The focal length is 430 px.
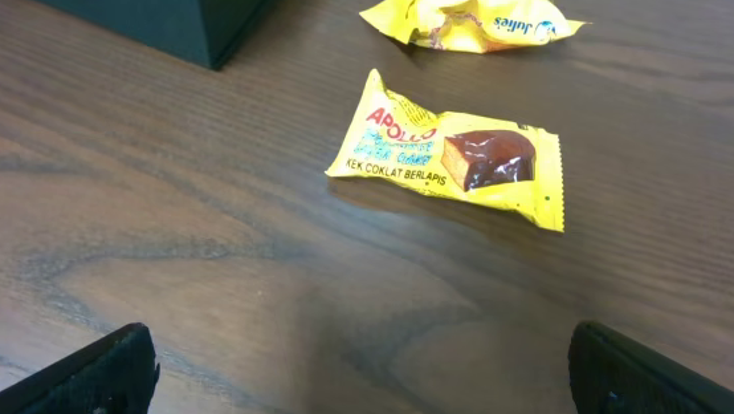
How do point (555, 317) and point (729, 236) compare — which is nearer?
point (555, 317)

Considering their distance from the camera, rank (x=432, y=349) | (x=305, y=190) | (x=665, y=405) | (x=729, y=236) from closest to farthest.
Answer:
(x=665, y=405), (x=432, y=349), (x=305, y=190), (x=729, y=236)

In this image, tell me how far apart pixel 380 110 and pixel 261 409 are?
0.132 meters

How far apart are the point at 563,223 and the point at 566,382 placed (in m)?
0.076

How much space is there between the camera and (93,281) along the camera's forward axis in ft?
0.553

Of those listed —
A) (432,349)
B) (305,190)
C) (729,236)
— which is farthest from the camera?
(729,236)

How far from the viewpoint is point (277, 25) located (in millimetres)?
248

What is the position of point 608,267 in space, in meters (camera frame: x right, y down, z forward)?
(0.117, 0.029, 0.211)

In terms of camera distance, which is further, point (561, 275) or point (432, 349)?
point (561, 275)

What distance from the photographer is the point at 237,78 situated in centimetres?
22.6

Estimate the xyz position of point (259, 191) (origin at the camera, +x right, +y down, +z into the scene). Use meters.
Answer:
(-0.050, -0.007, 0.198)

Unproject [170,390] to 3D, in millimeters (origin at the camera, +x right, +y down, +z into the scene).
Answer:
(-72, 68, 157)

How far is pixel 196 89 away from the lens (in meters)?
0.218

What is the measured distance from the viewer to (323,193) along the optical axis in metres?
0.203

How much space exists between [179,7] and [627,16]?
298 mm

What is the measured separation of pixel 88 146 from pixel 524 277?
0.692 feet

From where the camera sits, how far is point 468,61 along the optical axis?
0.260 meters

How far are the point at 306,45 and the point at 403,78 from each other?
0.193ft

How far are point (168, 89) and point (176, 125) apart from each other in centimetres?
2.4

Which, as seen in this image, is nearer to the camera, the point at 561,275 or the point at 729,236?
the point at 561,275

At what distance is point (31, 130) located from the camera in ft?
0.633

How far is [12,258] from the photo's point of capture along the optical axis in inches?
6.58

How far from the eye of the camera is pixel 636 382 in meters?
0.071
